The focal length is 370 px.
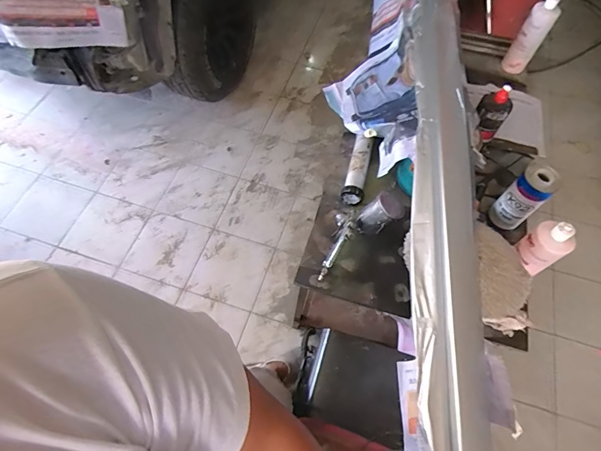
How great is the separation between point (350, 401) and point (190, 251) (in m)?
0.977

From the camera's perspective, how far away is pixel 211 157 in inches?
77.60

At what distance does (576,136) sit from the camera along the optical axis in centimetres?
210.4

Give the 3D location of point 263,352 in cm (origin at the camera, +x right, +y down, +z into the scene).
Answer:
(-14.9, 51.1, 148.1)

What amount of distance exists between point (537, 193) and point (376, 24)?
0.937m

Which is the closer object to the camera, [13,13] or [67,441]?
[67,441]

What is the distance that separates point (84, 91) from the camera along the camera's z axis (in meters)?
2.041

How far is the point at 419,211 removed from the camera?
30.77 inches

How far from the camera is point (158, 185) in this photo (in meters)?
1.881

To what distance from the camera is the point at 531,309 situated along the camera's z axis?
1507 mm

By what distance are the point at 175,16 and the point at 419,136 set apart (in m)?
1.214

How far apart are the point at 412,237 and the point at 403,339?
51.0cm

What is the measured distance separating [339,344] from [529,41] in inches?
48.62

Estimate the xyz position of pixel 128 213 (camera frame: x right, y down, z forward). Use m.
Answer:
(-0.838, -0.060, 1.791)

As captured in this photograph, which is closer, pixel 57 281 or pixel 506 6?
pixel 57 281

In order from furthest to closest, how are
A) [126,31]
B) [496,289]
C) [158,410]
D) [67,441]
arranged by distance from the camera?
1. [126,31]
2. [496,289]
3. [158,410]
4. [67,441]

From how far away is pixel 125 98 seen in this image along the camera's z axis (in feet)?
6.860

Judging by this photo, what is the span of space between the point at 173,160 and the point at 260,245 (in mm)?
701

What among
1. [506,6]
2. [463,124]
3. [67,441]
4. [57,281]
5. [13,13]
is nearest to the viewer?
[67,441]

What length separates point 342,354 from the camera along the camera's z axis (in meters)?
1.088

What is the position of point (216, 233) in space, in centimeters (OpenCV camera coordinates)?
(-39.4, 3.5, 173.2)

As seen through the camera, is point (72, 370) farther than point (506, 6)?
No

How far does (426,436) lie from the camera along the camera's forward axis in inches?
22.57
